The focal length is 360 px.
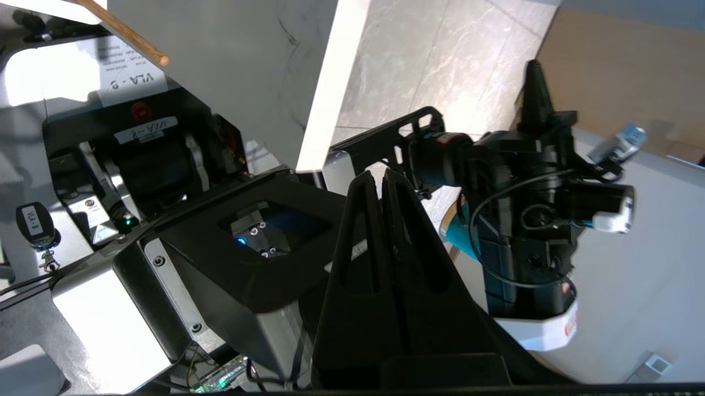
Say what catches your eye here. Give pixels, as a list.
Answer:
- panel (264,72)

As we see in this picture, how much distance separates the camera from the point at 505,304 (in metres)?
0.556

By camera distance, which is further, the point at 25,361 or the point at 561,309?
the point at 561,309

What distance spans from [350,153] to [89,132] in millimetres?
409

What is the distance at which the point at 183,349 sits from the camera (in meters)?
0.418

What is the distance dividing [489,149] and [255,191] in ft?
1.028

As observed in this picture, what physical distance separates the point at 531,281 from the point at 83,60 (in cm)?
72.4

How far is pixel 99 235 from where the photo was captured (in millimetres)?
674

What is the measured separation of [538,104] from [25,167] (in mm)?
712

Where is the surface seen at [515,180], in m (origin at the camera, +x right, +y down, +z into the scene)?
(0.218, -0.030, 0.473)

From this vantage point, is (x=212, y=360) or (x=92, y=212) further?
(x=92, y=212)

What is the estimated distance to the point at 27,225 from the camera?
1.274 ft

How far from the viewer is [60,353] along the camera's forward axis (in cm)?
34.0

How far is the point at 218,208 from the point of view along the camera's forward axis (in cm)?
40.7

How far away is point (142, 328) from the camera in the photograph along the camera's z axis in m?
0.377

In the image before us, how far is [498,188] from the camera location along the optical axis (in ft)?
1.583

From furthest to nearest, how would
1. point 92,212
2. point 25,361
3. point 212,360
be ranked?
point 92,212
point 212,360
point 25,361

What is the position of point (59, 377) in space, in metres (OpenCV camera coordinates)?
(-0.279, 0.169, 0.345)
